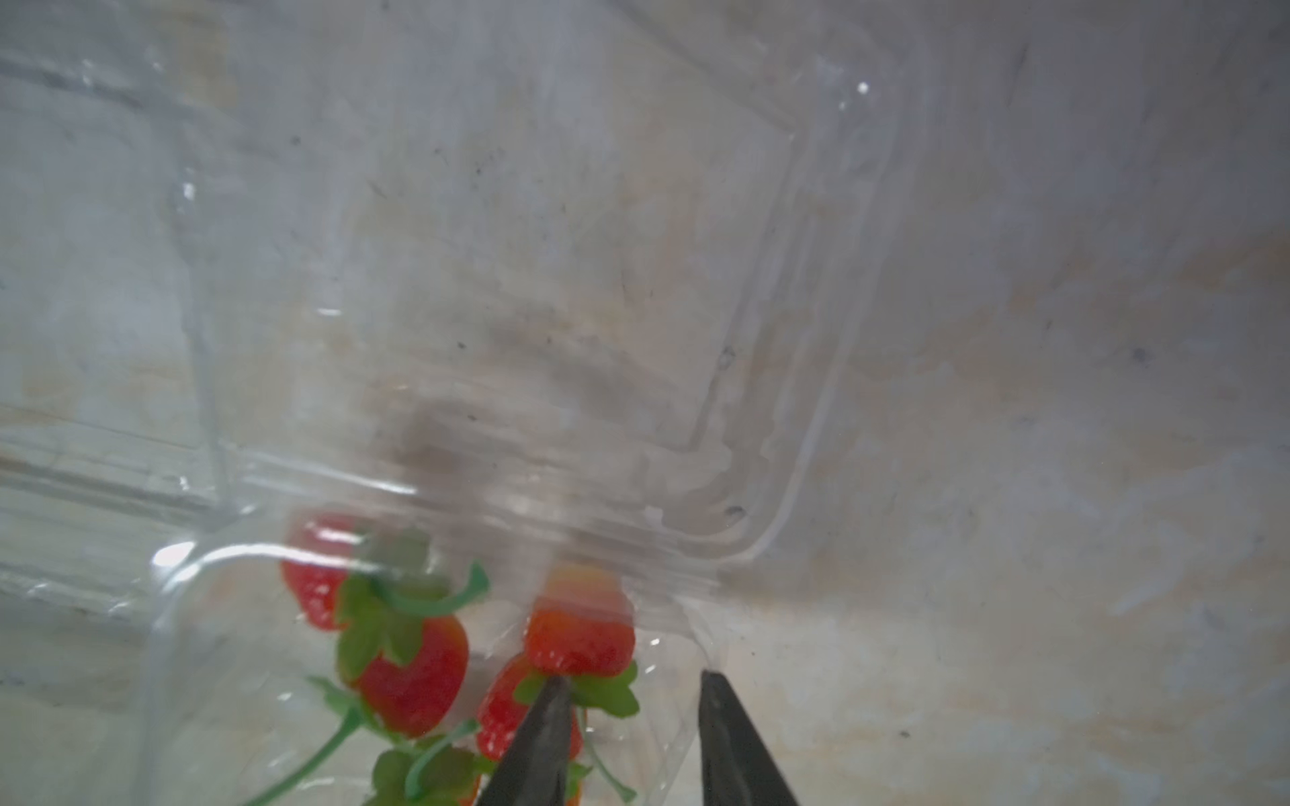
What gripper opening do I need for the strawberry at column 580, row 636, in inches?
0.9 in
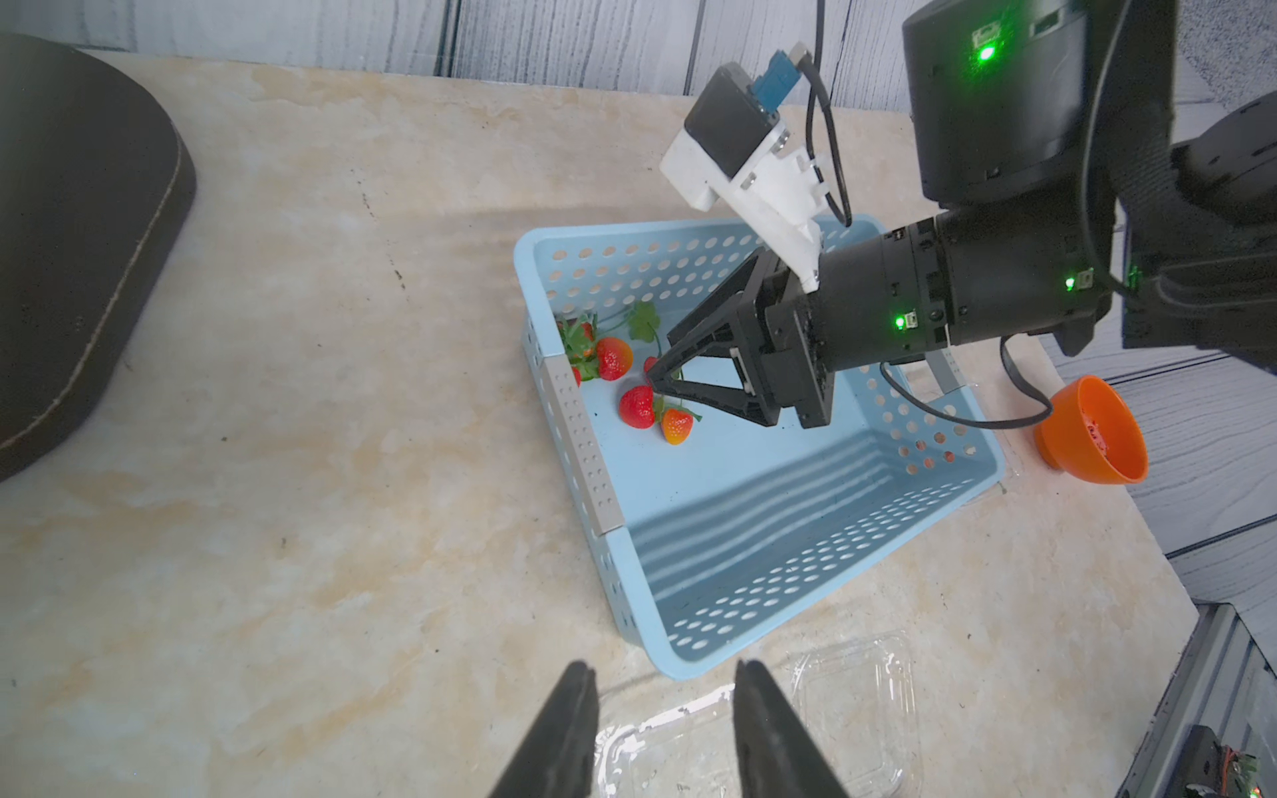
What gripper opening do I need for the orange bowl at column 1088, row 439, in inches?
4.2 in
